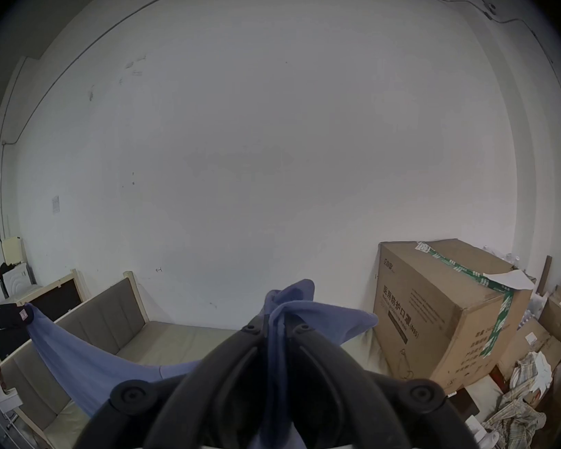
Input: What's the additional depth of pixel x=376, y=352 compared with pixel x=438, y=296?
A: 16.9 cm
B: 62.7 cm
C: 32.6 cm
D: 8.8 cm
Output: C
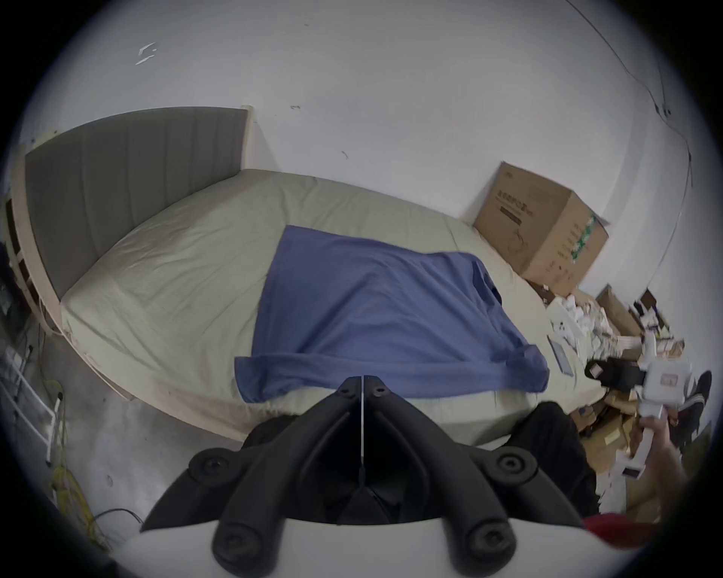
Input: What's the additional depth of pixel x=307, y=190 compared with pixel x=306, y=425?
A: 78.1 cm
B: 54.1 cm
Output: A
